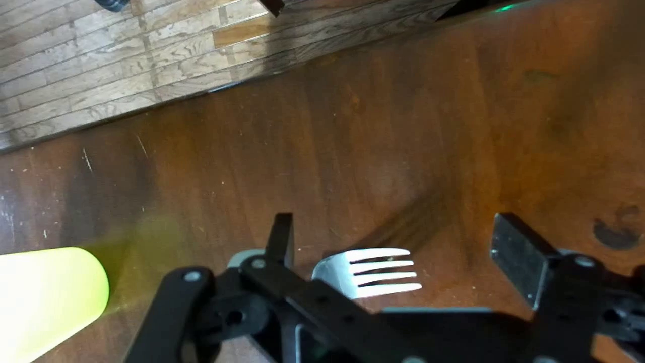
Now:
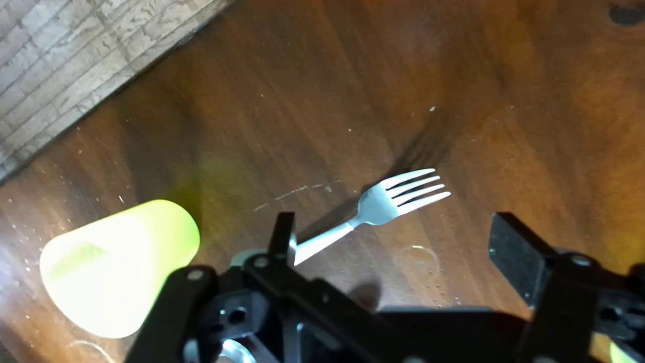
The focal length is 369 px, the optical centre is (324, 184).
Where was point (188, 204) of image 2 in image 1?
[109, 264]
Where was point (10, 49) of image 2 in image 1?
[52, 40]
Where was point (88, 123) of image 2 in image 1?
[45, 146]
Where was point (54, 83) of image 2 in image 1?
[78, 82]
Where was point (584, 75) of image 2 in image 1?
hidden
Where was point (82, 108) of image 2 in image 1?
[94, 112]
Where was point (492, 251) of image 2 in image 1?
on the gripper
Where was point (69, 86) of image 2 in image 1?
[91, 89]
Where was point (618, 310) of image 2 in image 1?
on the gripper
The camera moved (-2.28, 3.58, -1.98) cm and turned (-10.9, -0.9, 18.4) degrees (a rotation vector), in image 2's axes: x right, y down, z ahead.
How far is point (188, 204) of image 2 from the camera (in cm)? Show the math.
Same point in image 1: (109, 264)
Lens distortion: small
With the camera's turn undone = (109, 264) rotated by (10.9, 0.9, -18.4) degrees = (148, 253)
Disparity in y = 253 - 204 = 49 px
Pixels from centre = 253 - 184 = 69 px
Depth = (focal length * move down - pixels from centre * move ahead) / disparity = (369 * 3.58 - 69 * (-1.98)) / 49 = (1321.02 - (-136.62)) / 49 = 1457.64 / 49 = 29.7 cm
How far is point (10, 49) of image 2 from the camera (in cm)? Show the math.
Same point in image 1: (52, 40)
Lens distortion: small
With the camera's turn undone = (52, 40) rotated by (10.9, 0.9, -18.4) degrees = (-3, 58)
Disparity in x = -3 - 10 = -13 px
Pixels from centre = -3 - 324 = -327 px
Depth = (focal length * move right - pixels from centre * move ahead) / disparity = (369 * (-2.28) - (-327) * (-1.98)) / (-13) = (-841.32 - 647.46) / (-13) = -1488.78 / (-13) = 114.5 cm
